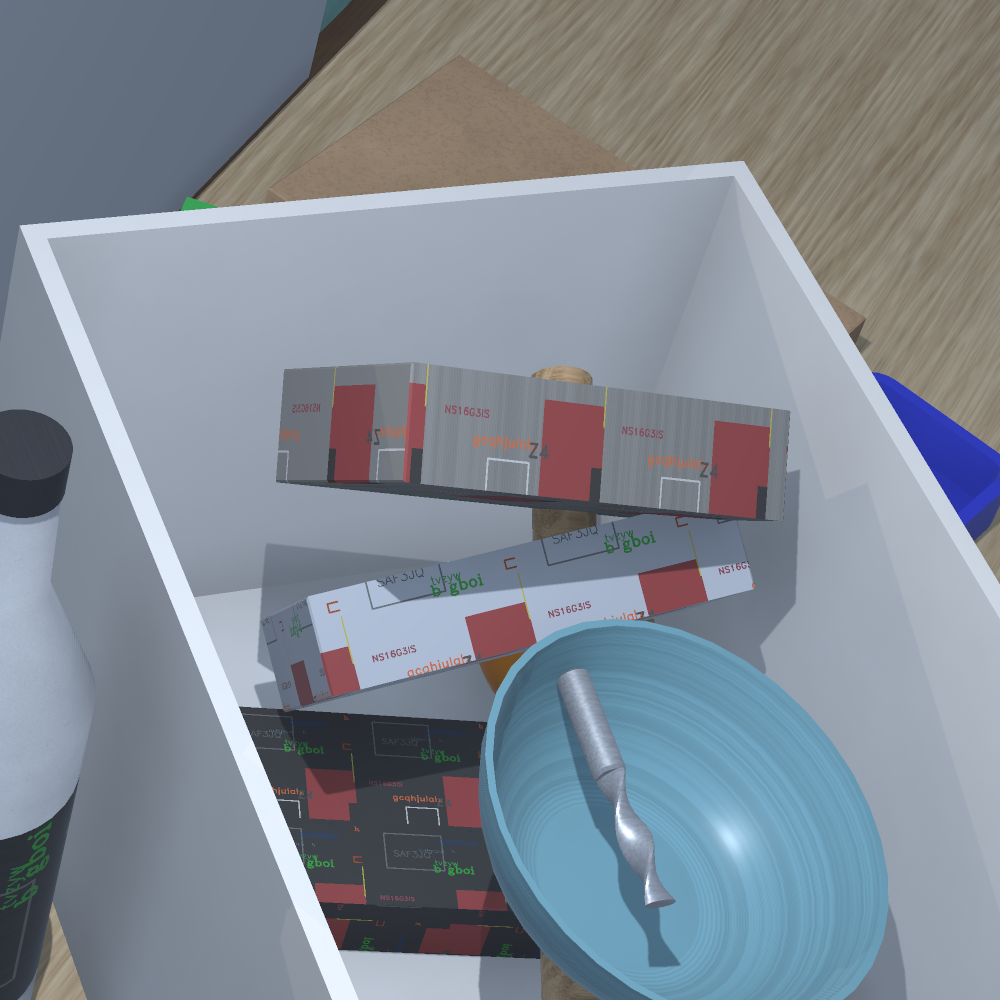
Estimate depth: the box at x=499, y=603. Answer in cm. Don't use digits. one hundred twenty-three centimetres
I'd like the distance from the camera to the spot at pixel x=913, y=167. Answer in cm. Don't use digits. one hundred seventy centimetres
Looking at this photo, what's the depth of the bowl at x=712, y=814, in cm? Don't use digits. one hundred twenty-three centimetres
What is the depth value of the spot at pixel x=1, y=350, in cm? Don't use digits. one hundred twenty-three centimetres
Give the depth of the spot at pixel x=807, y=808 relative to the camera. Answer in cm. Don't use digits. one hundred twenty-two centimetres
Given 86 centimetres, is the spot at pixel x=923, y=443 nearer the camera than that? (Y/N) N
